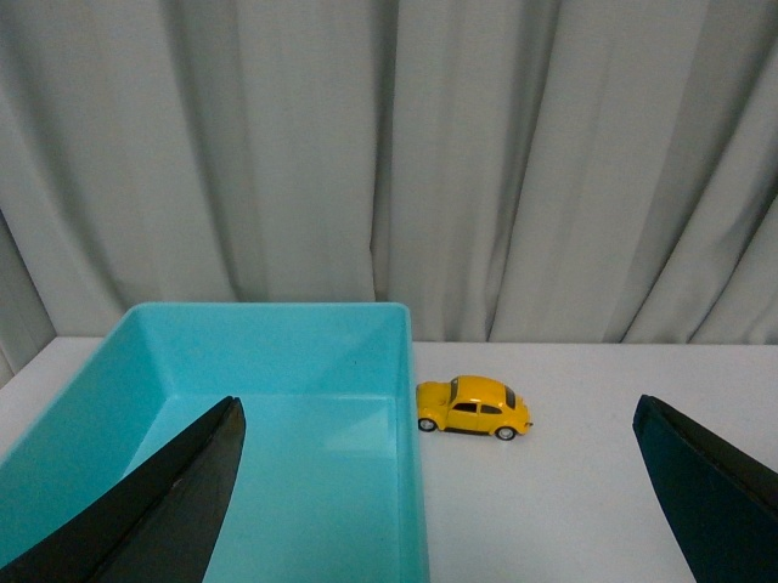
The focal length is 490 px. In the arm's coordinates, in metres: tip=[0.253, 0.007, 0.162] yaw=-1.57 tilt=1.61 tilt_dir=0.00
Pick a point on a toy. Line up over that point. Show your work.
Toy: pixel (474, 407)
Going straight down, the gripper lands: below the picture
Offset right in the picture ≈ 0.070 m
Offset up in the picture ≈ 0.243 m
Picture right, in the arm's axes = (cos(yaw), sin(yaw)) = (cos(-1.57), sin(-1.57)) = (0.001, -1.000)
Picture up, in the arm's axes = (-sin(yaw), cos(yaw)) = (1.000, 0.001)
Move = offset right · picture right + offset up · picture up = 0.070 · (0.001, -1.000) + 0.243 · (1.000, 0.001) = (0.243, -0.070) m
Target = tip + move = (0.253, 0.007) + (0.243, -0.070) = (0.496, -0.063) m
Distance to move = √(0.243² + (-0.070)²) = 0.253 m
Lined up before the move (within 0.02 m)? 0.253 ≥ 0.02, so no
